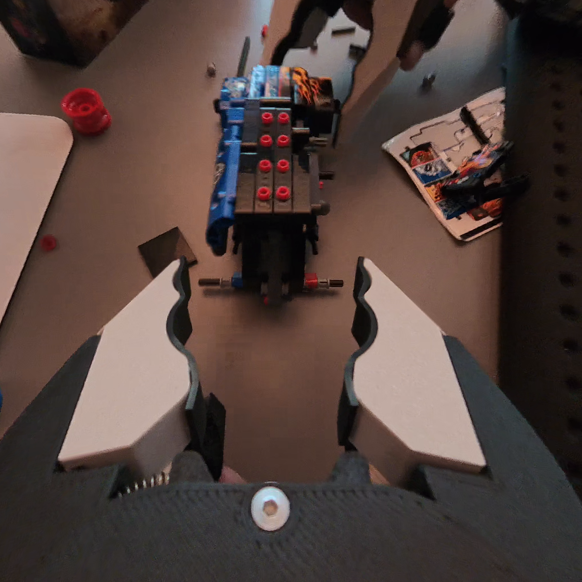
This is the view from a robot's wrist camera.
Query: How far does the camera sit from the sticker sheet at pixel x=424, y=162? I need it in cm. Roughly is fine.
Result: Approximately 25 centimetres
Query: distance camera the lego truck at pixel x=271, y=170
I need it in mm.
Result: Approximately 154 millimetres
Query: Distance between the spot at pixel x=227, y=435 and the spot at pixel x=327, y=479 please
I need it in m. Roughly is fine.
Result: Approximately 0.06 metres
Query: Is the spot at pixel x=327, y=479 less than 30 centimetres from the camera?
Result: Yes
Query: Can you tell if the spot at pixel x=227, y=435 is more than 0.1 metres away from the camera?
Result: Yes
